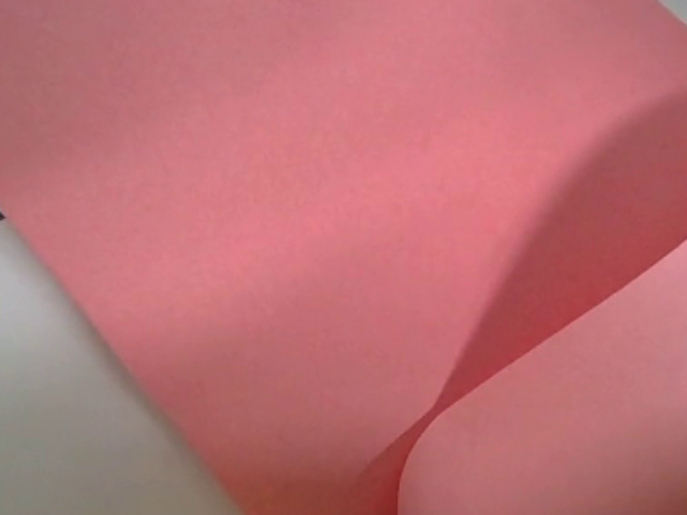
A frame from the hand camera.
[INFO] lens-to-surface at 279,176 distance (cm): 9.5
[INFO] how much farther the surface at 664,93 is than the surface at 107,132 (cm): 2.0
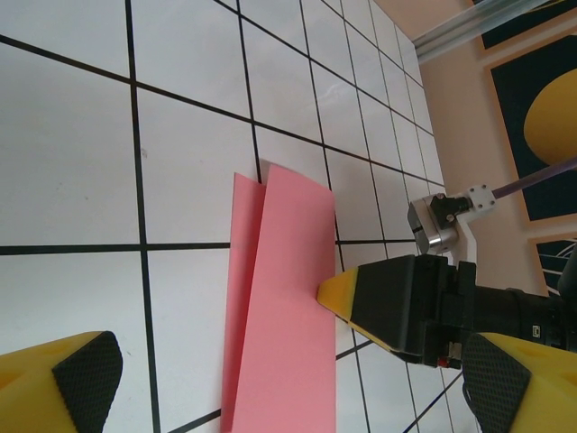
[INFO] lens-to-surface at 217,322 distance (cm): 22.3
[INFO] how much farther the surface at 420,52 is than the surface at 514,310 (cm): 54.3
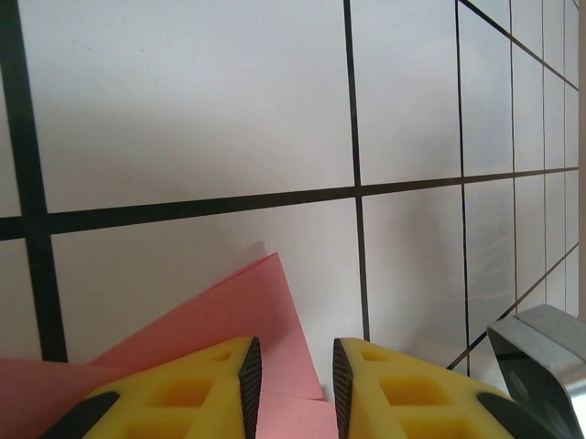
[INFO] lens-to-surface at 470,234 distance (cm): 21.2
